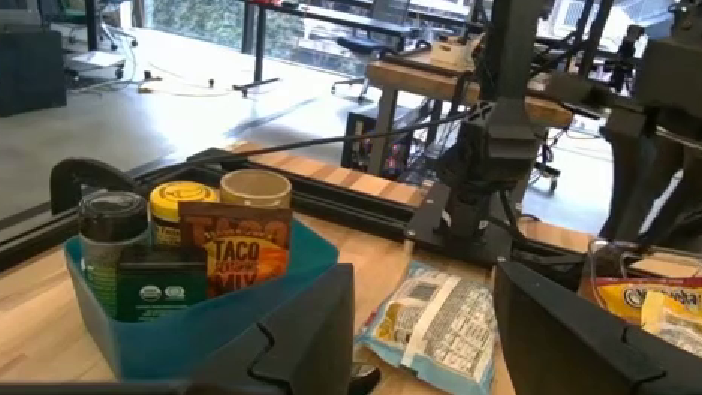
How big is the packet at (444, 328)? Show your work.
True span ≈ 10.1 cm
Edges: (385, 299), (493, 352)
Apparent span = √((493 − 385)² + (352 − 299)²) = 120 px
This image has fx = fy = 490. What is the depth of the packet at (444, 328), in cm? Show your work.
Depth = focal length × true span / apparent span = 490 × 10.1 / 120 = 41.2 cm
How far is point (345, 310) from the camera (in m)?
0.086
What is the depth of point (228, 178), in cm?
40.4
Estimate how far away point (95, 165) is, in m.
0.539
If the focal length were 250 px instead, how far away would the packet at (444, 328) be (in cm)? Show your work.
Depth = focal length × true span / apparent span = 250 × 10.1 / 120 = 21.0 cm
